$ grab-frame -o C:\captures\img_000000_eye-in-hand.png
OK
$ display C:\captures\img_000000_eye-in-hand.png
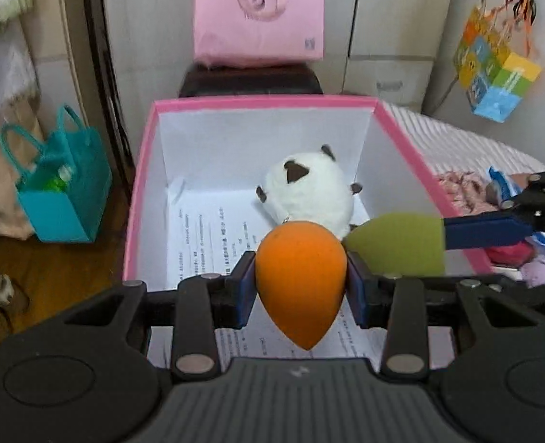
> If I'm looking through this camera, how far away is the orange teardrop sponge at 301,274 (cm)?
12.7 centimeters
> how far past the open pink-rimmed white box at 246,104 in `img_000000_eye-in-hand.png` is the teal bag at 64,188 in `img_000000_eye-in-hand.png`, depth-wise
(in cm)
46.4 centimeters
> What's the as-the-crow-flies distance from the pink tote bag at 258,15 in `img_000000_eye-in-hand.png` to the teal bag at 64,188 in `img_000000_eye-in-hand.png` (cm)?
62.2 centimeters
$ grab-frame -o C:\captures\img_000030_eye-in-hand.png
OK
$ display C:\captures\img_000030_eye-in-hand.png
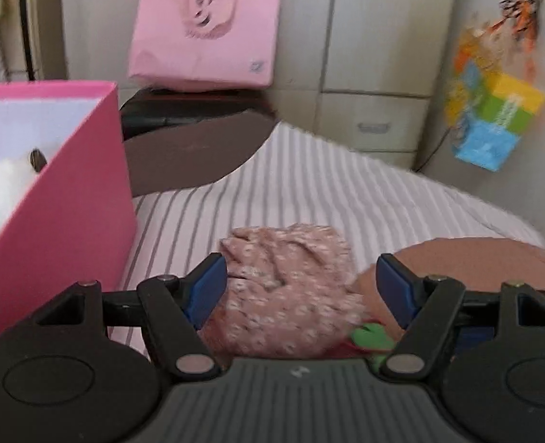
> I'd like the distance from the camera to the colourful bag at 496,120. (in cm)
53.2 centimeters
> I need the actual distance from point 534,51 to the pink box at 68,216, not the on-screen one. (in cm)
76.7 centimeters
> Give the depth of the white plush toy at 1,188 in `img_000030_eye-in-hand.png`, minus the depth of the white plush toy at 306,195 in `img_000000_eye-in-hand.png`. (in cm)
-12.7 centimeters
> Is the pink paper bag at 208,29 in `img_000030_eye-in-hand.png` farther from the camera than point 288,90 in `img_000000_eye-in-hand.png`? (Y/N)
N
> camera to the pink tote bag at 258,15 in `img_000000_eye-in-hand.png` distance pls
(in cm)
74.1 centimeters
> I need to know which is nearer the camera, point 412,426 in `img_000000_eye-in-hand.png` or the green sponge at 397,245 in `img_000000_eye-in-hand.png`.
point 412,426 in `img_000000_eye-in-hand.png`
